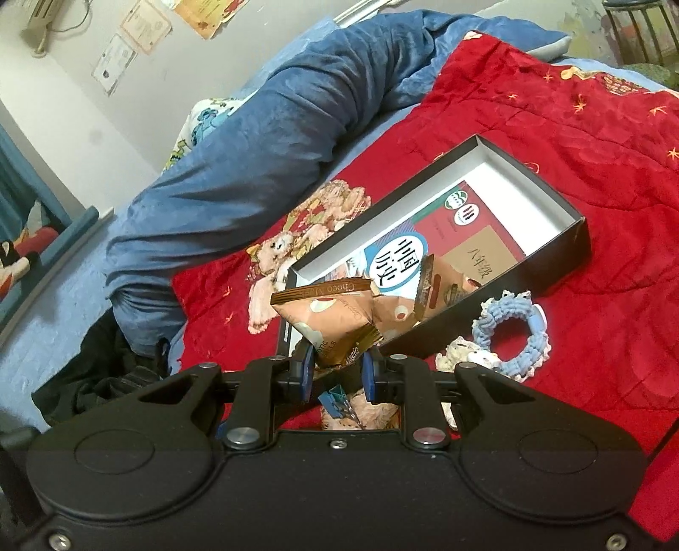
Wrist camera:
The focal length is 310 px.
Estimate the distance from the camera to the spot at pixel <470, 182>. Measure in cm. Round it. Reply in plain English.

The depth is 34 cm.

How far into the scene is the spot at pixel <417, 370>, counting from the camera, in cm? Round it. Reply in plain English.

Depth: 9 cm.

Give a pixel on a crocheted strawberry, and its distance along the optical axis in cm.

This image doesn't seem to have a crocheted strawberry in it.

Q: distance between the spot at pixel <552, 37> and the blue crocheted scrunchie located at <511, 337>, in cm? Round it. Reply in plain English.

approx 65 cm

